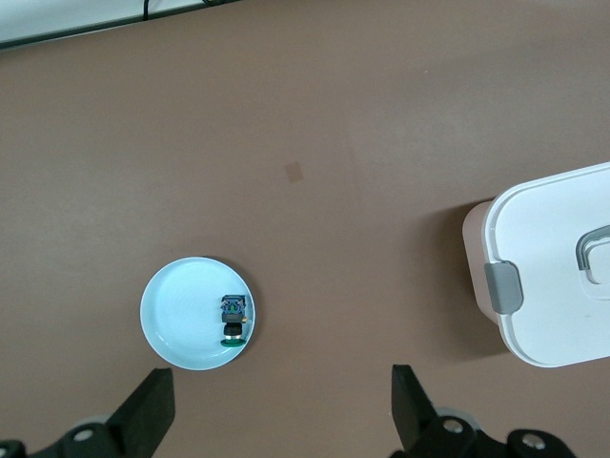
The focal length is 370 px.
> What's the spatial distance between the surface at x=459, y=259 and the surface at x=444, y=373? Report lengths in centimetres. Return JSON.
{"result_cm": 19.2}
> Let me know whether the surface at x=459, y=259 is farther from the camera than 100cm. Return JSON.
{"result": false}
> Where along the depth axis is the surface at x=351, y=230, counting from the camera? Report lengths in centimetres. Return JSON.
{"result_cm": 60.0}
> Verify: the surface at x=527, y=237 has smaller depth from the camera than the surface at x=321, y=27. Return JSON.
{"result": true}
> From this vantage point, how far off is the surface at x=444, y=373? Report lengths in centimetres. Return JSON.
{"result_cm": 61.1}
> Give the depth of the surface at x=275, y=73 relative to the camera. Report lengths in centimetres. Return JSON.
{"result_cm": 58.7}
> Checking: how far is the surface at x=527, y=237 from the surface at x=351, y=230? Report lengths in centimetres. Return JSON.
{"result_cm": 25.0}
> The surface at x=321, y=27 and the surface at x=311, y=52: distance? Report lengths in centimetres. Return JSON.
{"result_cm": 4.3}
